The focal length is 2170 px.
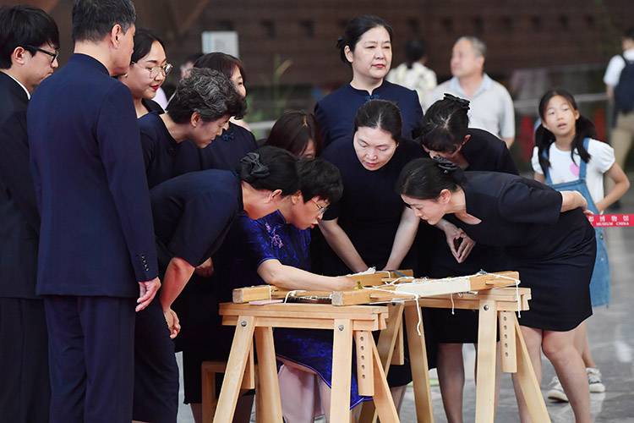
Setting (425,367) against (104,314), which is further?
(425,367)

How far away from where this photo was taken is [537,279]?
717 cm

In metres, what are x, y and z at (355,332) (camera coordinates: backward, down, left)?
(-6.16, 0.34, -0.11)

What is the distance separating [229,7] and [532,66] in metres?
5.72

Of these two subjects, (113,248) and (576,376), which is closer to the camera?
(113,248)

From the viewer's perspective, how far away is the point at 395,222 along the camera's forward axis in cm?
750

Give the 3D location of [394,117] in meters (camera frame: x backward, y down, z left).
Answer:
(-6.99, -0.30, -0.25)

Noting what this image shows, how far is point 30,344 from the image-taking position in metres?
6.19

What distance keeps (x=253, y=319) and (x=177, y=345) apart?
836 mm

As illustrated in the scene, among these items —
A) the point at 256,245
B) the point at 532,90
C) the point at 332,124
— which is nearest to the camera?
the point at 256,245

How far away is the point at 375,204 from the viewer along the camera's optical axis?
7.36 metres

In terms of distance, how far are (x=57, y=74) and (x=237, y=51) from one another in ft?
37.3

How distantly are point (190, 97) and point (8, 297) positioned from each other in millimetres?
759

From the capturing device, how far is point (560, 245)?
716 cm

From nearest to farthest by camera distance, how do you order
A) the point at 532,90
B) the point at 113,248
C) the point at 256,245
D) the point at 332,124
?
the point at 113,248 < the point at 256,245 < the point at 332,124 < the point at 532,90

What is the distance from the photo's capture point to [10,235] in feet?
19.9

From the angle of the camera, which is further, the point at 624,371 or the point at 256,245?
the point at 624,371

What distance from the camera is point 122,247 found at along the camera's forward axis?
5570 millimetres

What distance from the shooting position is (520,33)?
2156 centimetres

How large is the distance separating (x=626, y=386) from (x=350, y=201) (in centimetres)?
218

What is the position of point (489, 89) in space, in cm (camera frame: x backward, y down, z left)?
(-1217, -68, -96)

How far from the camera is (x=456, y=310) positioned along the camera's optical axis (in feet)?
24.5

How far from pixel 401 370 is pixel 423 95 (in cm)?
808
